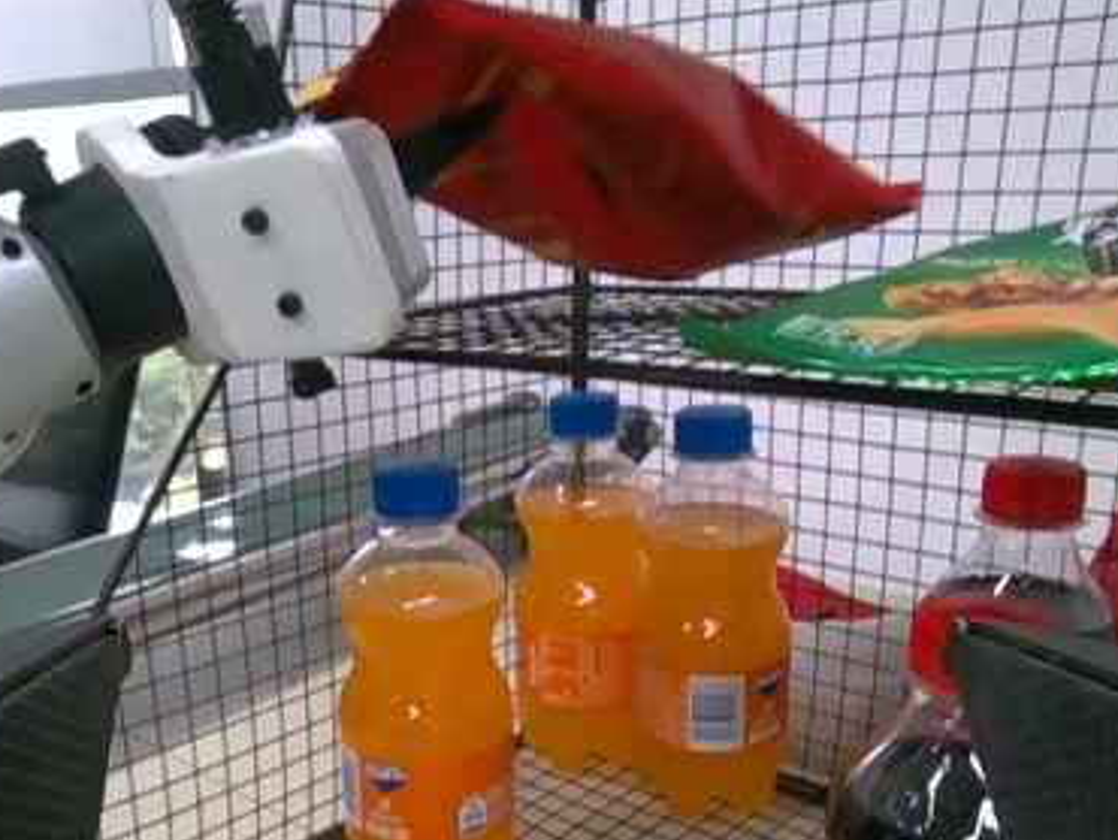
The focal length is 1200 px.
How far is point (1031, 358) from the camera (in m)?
0.215
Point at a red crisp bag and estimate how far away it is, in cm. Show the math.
Position in the image: (602, 197)
Edge pixels: (565, 261), (673, 45)
Apparent size = √((673 - 565)² + (261 - 45)²) = 241 px
Real size ≈ 6.4 cm
Distance from the camera = focal length × real size / apparent size = 1200 × 6.4 / 241 = 31.9 cm
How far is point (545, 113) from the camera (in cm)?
29.8
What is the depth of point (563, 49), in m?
0.287
